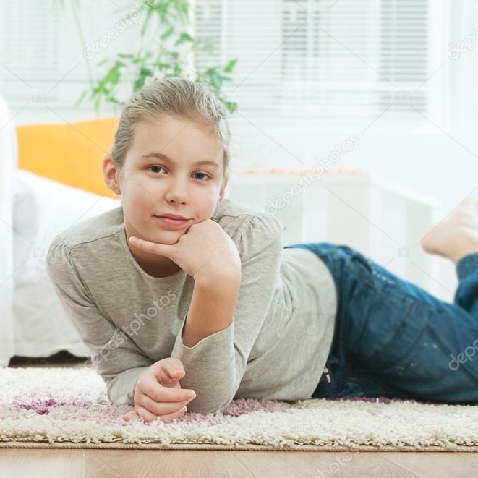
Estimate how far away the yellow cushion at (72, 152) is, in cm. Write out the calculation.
Endpoints: (17, 139), (113, 139)
True size ≈ 26.7 cm
Apparent size = 113 - 17 = 96 px
Focal length ≈ 780 px
Distance = focal length × true size / apparent size = 780 × 26.7 / 96 = 216.9 cm
